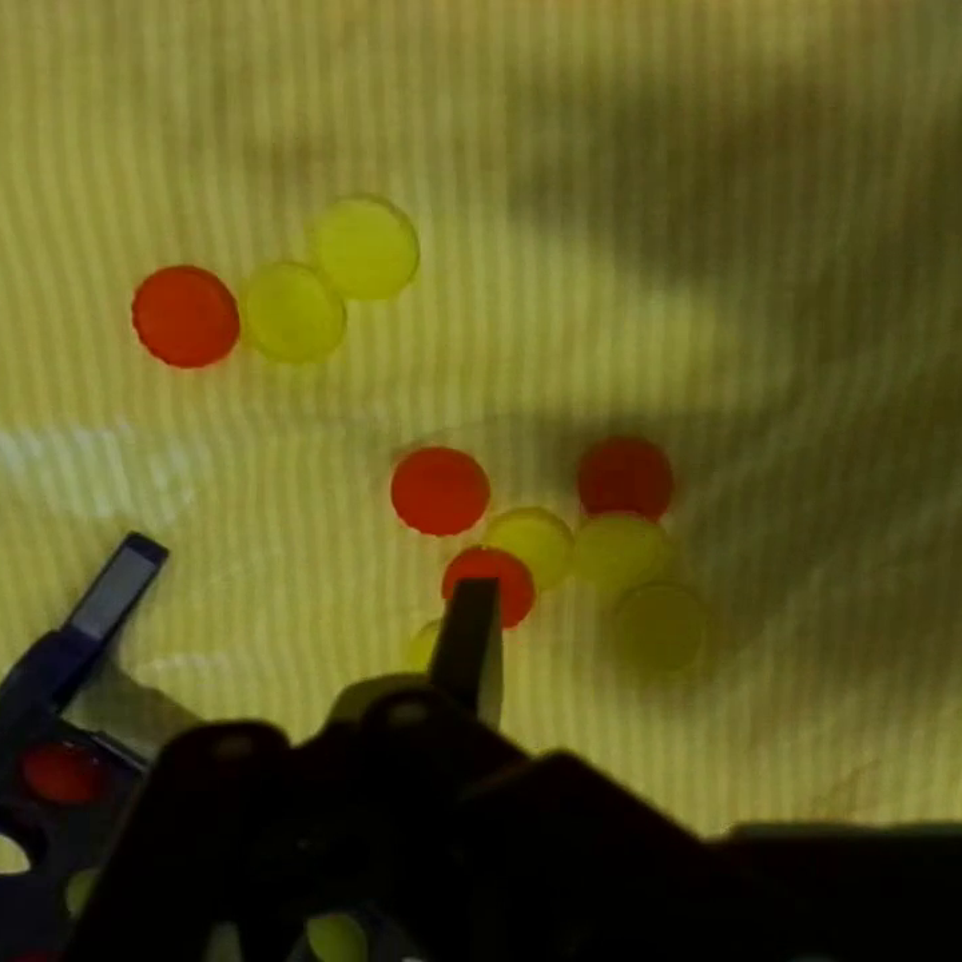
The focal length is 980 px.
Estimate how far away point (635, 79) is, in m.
0.28
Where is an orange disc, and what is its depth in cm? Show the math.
Location: (187, 317)
Edges: (132, 322), (239, 311)
Span in pixels = sqrt((239 - 132)**2 + (322 - 311)**2) = 108 px
True span ~ 3.4 cm
Depth = focal length * true span / span in pixels = 980 * 3.4 / 108 = 30.9 cm
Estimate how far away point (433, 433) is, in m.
0.32
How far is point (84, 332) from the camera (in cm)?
31.2
